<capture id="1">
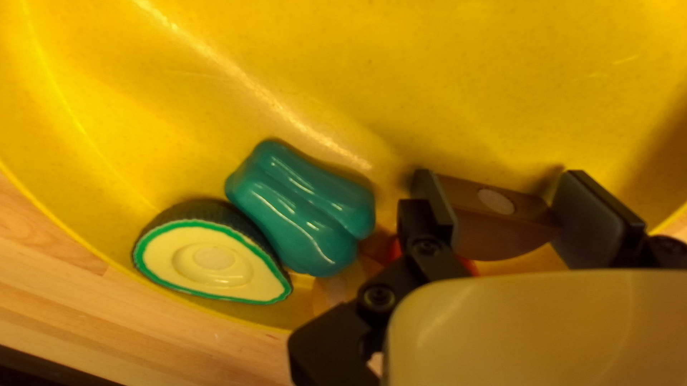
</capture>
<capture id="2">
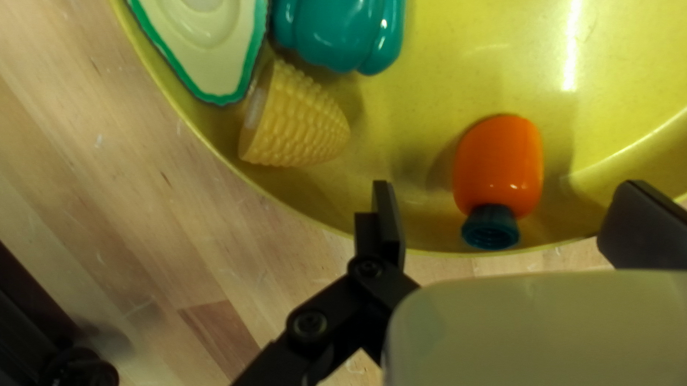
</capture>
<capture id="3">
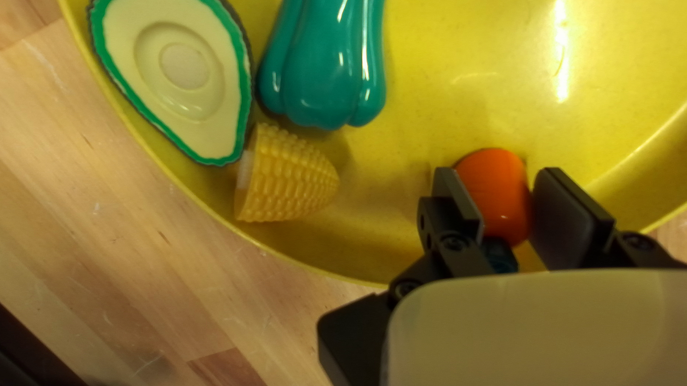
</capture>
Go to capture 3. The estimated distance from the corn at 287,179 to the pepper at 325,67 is 4.0 centimeters.
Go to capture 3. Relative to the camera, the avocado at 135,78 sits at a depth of 12.6 centimeters.
